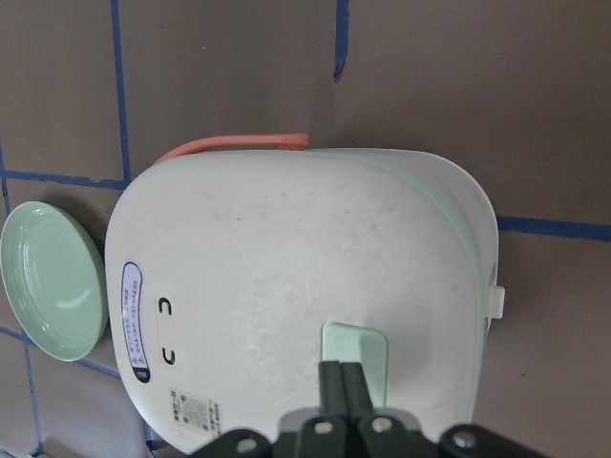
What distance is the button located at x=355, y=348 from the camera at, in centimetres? 16.3 cm.
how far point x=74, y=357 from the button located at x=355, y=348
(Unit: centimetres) 49.7 cm.
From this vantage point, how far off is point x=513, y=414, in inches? 12.9 in.
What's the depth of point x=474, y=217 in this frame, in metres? 0.216 m.
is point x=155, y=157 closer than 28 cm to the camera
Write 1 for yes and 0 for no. 0
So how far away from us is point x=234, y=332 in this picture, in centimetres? 18.7 cm.
